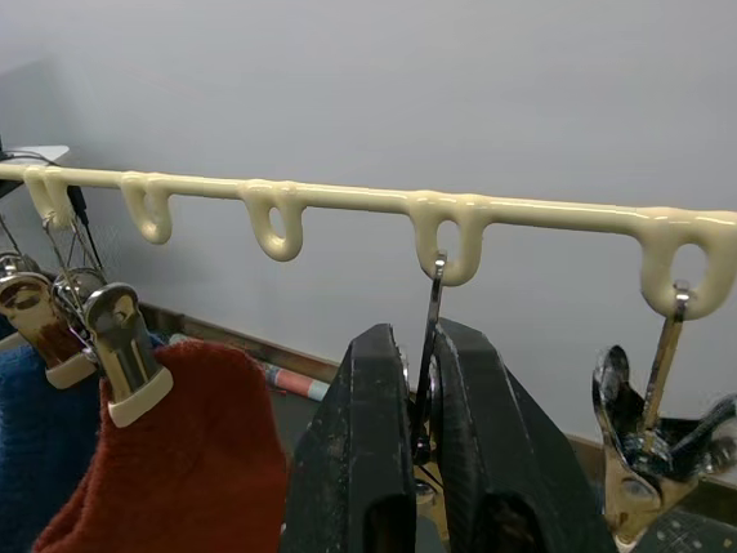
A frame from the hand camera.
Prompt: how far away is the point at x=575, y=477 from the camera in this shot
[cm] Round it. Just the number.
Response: 6

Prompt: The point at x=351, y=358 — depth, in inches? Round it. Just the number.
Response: 3

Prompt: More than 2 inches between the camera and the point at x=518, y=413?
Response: Yes

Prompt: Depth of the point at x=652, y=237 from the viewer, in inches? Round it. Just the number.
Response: 4

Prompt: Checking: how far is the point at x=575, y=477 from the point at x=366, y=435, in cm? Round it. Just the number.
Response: 3

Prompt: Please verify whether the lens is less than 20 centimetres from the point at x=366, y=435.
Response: Yes

